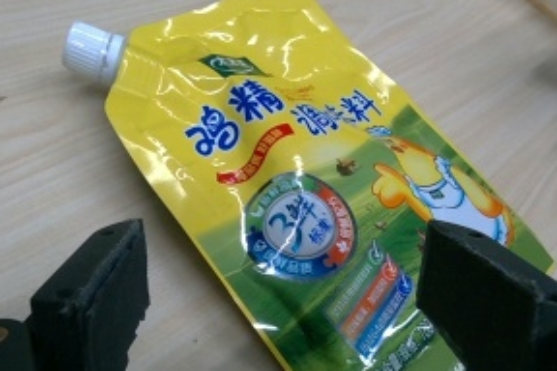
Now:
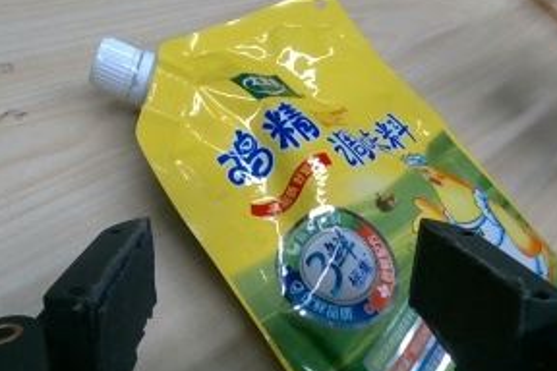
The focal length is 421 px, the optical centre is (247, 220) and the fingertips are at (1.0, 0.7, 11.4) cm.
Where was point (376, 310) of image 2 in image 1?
[334, 263]
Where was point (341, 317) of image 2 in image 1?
[301, 271]
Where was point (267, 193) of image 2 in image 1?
[233, 162]
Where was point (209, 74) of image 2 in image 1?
[179, 56]
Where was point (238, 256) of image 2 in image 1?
[204, 218]
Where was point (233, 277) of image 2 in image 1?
[198, 237]
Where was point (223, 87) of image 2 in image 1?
[192, 68]
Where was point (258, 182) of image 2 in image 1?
[224, 152]
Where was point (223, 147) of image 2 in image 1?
[191, 121]
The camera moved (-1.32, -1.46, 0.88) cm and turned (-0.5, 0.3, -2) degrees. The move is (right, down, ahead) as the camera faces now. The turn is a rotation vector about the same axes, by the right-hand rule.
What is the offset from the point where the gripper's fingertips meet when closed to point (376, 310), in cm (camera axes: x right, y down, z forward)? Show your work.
In image 1: (334, 263)
Lens distortion: small
Without the rotation = (334, 263) rotated by (0.5, -0.3, 2) degrees = (330, 262)
Shift in y = 262 - 310 = -48 px
Pixels from centre = 262 - 220 = 42 px
Depth = (focal length × move down - pixels from centre × move ahead) / shift = (421 × (-1.46) - 42 × 0.88) / (-48) = (-614.66 - 36.96) / (-48) = -651.62 / (-48) = 13.6 cm
Right of the camera = (x - centre x) × depth / focal length = (376 - 247) × 13.6 / 421 = 4.2 cm
Down from the camera = (y - centre y) × depth / focal length = (310 - 220) × 13.6 / 421 = 2.9 cm
Offset = (right, down, depth) - fingertips = (4.2, 2.9, 13.6) - (1.0, 0.7, 11.4) = (3.2, 2.2, 2.2) cm
Between the fingers? no
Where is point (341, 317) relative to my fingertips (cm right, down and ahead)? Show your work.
In image 1: (301, 271)
Lens distortion: small
Without the rotation = (301, 271) rotated by (0.5, -0.3, 2) degrees = (297, 269)
Shift in y = 269 - 317 = -48 px
Pixels from centre = 269 - 220 = 49 px
Depth = (focal length × move down - pixels from centre × move ahead) / shift = (421 × (-1.46) - 49 × 0.88) / (-48) = (-614.66 - 43.12) / (-48) = -657.78 / (-48) = 13.7 cm
Right of the camera = (x - centre x) × depth / focal length = (341 - 247) × 13.7 / 421 = 3.1 cm
Down from the camera = (y - centre y) × depth / focal length = (317 - 220) × 13.7 / 421 = 3.2 cm
Offset = (right, down, depth) - fingertips = (3.1, 3.2, 13.7) - (1.0, 0.7, 11.4) = (2.1, 2.5, 2.3) cm
Between the fingers? no
